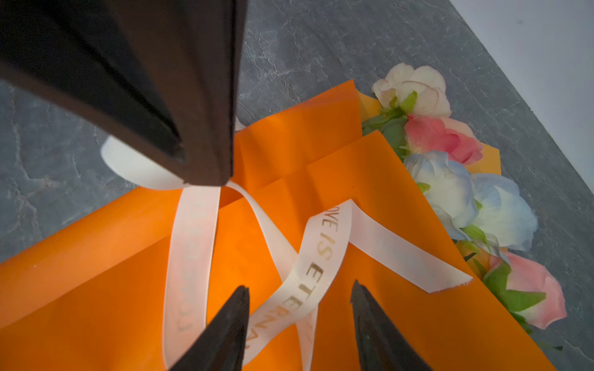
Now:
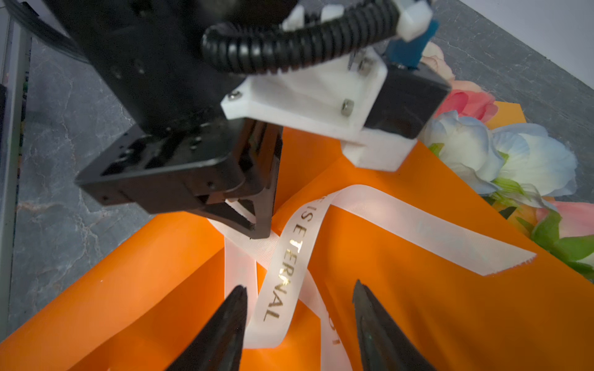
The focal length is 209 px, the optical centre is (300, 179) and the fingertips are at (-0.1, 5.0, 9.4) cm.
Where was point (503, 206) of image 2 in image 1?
[465, 249]
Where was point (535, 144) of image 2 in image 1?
[507, 201]
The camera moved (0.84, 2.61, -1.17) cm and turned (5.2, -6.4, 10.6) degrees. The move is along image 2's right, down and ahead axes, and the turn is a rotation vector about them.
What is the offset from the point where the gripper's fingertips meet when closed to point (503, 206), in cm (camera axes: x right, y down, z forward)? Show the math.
Match in image 1: (465, 249)
Lens distortion: small, but non-square pixels can throw off triangulation
Depth by eye ~ 19.9 cm
Right of the camera = (x - centre x) * depth / focal length = (503 - 300) * 19.9 / 209 = 19.3 cm
Down from the camera = (y - centre y) * depth / focal length = (206 - 179) * 19.9 / 209 = 2.6 cm
From the fingertips = (right, down, depth) - fingertips = (19.3, 2.6, 19.9) - (-0.1, 5.0, 9.4) = (19.4, -2.4, 10.5) cm
Between the fingers? no
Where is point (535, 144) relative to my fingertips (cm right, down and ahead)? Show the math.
Match in image 1: (507, 201)
Lens distortion: small, but non-square pixels can throw off triangulation
Depth by eye ~ 18.1 cm
Right of the camera ~ 20.5 cm
Down from the camera ~ -2.8 cm
From the fingertips = (right, down, depth) - fingertips = (20.5, -2.8, 18.1) - (-0.1, 5.0, 9.4) = (20.6, -7.8, 8.7) cm
Between the fingers? no
